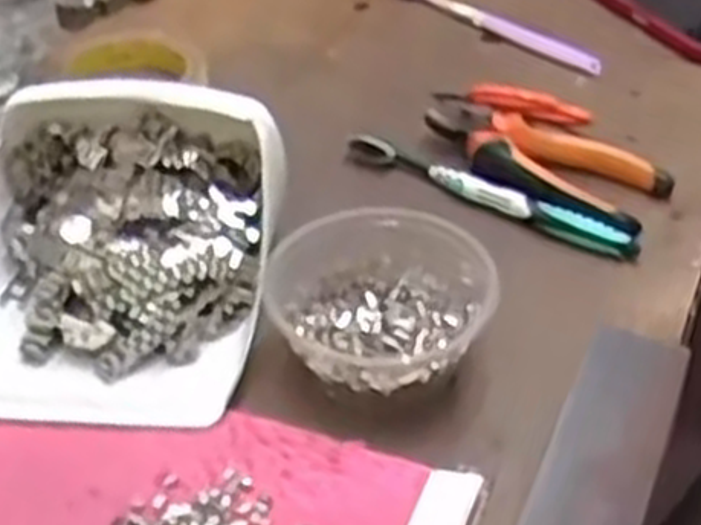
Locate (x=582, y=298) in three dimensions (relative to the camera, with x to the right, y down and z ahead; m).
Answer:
(0.127, 0.020, 0.623)

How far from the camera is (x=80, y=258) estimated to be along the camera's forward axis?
0.562m

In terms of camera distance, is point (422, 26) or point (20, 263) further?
point (422, 26)

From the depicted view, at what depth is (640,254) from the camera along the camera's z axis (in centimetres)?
62.6

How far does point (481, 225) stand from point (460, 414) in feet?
0.478

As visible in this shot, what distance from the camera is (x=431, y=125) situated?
698mm

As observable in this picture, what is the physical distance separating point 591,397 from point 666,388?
0.128ft

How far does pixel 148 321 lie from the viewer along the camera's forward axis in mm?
554

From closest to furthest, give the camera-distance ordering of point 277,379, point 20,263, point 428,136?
1. point 277,379
2. point 20,263
3. point 428,136

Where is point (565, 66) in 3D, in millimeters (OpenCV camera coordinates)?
(149, -136, 784)

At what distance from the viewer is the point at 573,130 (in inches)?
26.90

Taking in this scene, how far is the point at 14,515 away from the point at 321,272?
18.3cm

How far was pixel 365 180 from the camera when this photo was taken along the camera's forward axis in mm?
693

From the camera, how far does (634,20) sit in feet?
2.690

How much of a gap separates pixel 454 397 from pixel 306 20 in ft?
1.255

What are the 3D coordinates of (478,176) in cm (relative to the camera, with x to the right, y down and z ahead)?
(7.3, -4.9, 65.1)

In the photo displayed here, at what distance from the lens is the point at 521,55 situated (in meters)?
0.806

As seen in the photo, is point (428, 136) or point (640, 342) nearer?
point (640, 342)

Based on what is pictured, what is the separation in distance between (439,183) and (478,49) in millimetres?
190

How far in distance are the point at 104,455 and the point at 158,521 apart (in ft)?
0.151

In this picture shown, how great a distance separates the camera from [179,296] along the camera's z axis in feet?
1.833

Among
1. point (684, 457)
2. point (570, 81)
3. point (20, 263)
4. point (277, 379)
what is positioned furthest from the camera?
point (684, 457)

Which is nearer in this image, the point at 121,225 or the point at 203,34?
the point at 121,225
